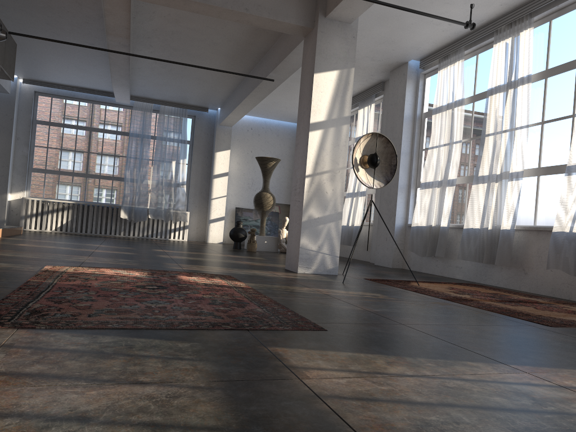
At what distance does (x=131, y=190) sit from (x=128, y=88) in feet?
11.6

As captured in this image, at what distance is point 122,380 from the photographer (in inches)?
67.5

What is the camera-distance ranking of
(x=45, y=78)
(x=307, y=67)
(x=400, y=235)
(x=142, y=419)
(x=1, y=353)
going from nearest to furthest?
(x=142, y=419) → (x=1, y=353) → (x=307, y=67) → (x=400, y=235) → (x=45, y=78)

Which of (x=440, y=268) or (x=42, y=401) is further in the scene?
(x=440, y=268)

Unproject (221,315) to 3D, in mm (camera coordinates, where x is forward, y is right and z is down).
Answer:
(3051, -534, 545)

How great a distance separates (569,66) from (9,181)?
1305 cm

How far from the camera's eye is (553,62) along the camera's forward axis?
6.65 meters

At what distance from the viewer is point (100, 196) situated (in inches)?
552

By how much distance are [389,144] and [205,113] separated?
9706 millimetres

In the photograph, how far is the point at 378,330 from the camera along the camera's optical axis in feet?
9.90

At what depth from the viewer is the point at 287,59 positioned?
8.53 m

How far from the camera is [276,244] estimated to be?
12.2 meters

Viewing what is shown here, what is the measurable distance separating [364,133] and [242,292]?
8.19 meters

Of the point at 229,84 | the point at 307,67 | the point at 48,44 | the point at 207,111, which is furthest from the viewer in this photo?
the point at 207,111

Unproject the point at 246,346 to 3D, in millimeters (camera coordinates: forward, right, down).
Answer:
(2349, -297, 563)

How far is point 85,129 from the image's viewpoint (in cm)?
1386

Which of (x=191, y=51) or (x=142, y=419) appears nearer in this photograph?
(x=142, y=419)

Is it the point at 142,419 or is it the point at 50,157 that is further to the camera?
the point at 50,157

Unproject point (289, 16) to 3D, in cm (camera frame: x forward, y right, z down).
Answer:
(674, -27, -285)

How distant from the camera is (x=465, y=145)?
8266 millimetres

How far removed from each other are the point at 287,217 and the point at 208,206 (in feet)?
12.5

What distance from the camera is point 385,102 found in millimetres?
10833

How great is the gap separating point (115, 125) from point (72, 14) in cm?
576
